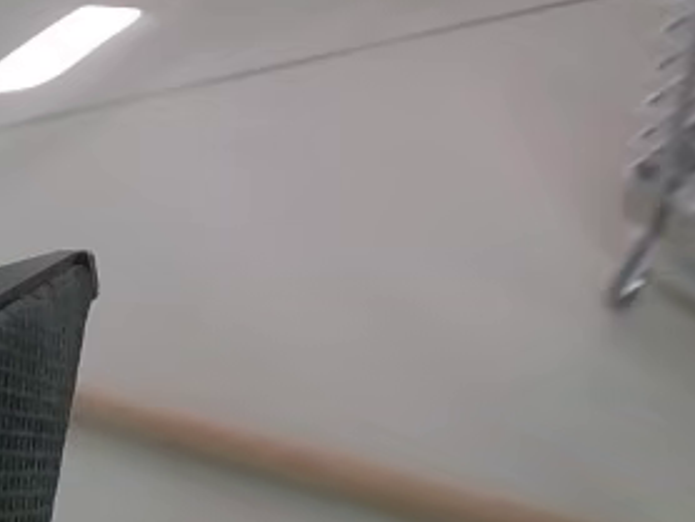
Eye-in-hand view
long stick pixel ... (293, 470)
camera depth of pixel (101, 93) ... 12 in.
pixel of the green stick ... Green stick not visible.
